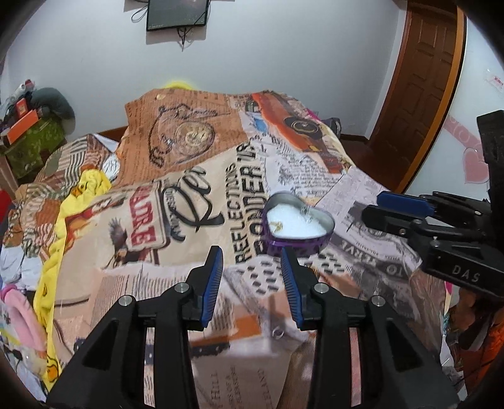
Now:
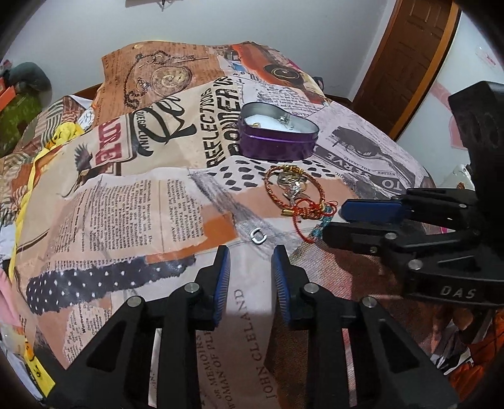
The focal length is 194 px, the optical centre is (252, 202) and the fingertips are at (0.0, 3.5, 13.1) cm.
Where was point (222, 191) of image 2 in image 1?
[250, 295]
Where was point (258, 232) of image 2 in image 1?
[277, 330]
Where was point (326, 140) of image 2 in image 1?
[341, 224]
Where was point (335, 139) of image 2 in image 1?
[349, 220]
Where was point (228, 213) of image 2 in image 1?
[255, 315]
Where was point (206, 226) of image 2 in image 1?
[237, 321]
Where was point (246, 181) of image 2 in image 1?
[269, 284]
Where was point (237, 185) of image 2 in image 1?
[262, 287]
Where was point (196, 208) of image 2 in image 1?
[229, 306]
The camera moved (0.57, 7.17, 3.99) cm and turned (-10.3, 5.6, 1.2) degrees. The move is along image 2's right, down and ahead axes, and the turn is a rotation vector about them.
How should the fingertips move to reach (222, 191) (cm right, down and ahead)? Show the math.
Match in image 1: (250, 295)
Lens distortion: too large to triangulate
Depth by eye ~ 16.1 cm
Right of the camera = (x - centre x) * depth / focal length = (222 - 252) * 16.1 / 194 = -2.5 cm
Down from the camera = (y - centre y) * depth / focal length = (191 - 202) * 16.1 / 194 = -0.9 cm
Offset = (right, down, depth) - fingertips = (-2.5, -0.9, 16.1) - (0.0, 3.5, 13.1) = (-2.5, -4.4, 3.0) cm
Would closing now pinch that exact spot? no
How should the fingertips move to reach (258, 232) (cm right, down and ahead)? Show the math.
Match in image 1: (277, 330)
Lens distortion: too large to triangulate
Depth by eye ~ 13.8 cm
Right of the camera = (x - centre x) * depth / focal length = (258 - 252) * 13.8 / 194 = 0.4 cm
Down from the camera = (y - centre y) * depth / focal length = (232 - 202) * 13.8 / 194 = 2.1 cm
Offset = (right, down, depth) - fingertips = (0.4, 2.1, 13.8) - (0.0, 3.5, 13.1) = (0.4, -1.4, 0.7) cm
Would closing now pinch that exact spot? maybe
